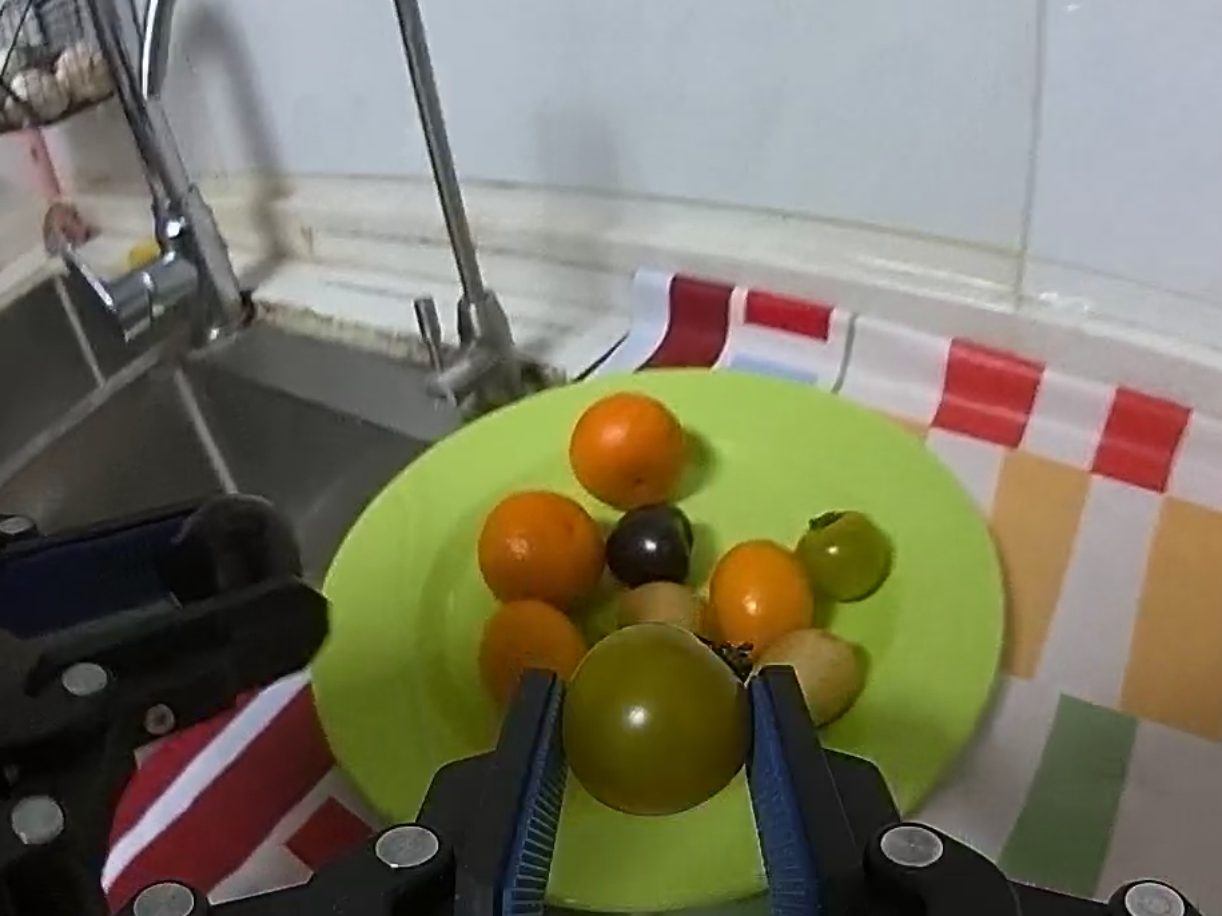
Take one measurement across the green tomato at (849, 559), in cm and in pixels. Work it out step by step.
Real span ≈ 3.0 cm
Endpoints: (811, 521), (878, 588)
Apparent span = √((878 − 811)² + (588 − 521)²) = 95 px
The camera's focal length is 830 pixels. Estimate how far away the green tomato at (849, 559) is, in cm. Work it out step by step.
Distance = focal length × real span ÷ apparent span = 830 × 3.0 ÷ 95 = 26.2 cm
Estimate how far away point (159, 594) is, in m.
0.137
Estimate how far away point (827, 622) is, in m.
0.246
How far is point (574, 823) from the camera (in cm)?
20.0
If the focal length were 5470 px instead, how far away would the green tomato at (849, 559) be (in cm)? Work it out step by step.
Distance = focal length × real span ÷ apparent span = 5470 × 3.0 ÷ 95 = 172.7 cm
